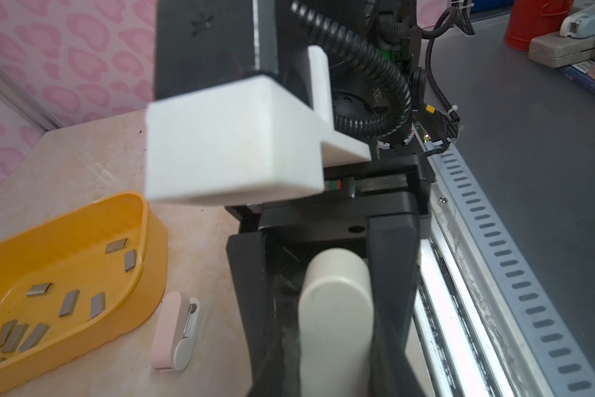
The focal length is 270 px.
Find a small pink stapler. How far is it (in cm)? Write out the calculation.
Position in the image: (175, 331)
Edges: (155, 328), (196, 337)
Span in the image = sqrt((196 - 155)^2 + (337 - 328)^2) = 42 px
Physical span ≈ 4.1 cm
Distance = focal length * physical span / span in the image = 270 * 4.1 / 42 = 26.4 cm
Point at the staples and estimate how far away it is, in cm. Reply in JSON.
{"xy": [69, 302], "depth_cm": 33.2}
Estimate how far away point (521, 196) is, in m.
0.333
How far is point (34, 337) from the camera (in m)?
0.312
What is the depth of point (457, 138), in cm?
41.0
